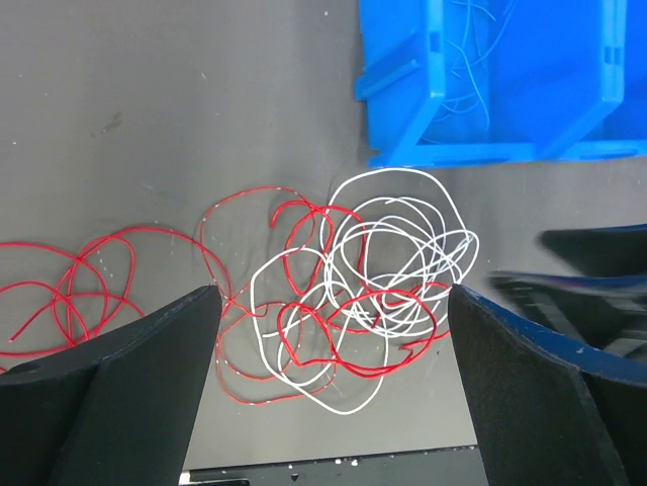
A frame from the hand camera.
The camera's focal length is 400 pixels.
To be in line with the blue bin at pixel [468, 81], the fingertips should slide 12.5 cm right.
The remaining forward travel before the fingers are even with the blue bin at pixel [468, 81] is 26.7 cm.
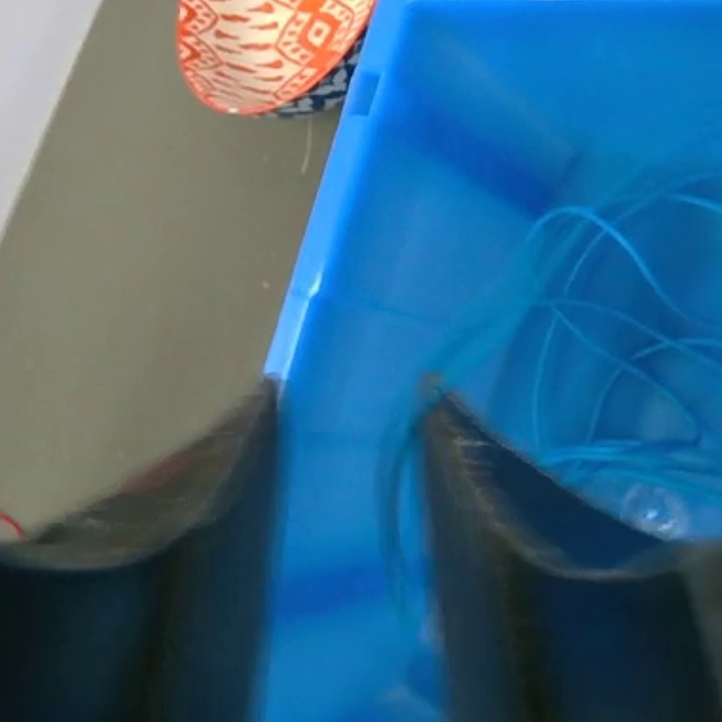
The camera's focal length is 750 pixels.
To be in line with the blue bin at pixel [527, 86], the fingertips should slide 4.9 cm right.
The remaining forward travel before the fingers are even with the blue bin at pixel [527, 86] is 9.8 cm.
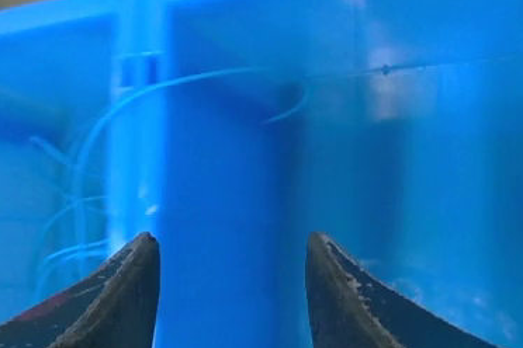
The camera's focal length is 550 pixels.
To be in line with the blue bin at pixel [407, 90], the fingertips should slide 8.3 cm right.
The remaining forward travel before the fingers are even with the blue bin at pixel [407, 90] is 12.2 cm.
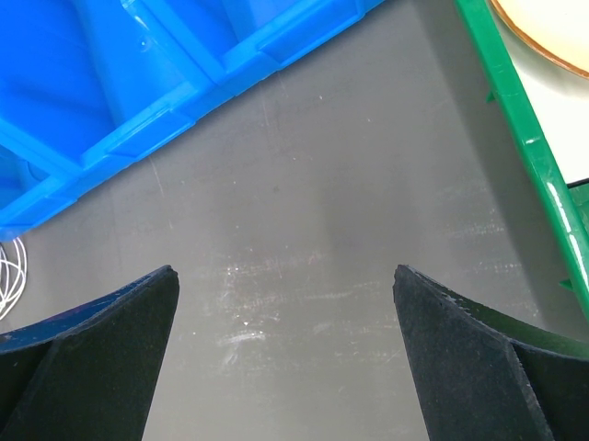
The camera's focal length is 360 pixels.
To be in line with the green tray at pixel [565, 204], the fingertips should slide 13.8 cm right.
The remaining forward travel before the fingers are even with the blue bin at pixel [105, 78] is 26.8 cm.
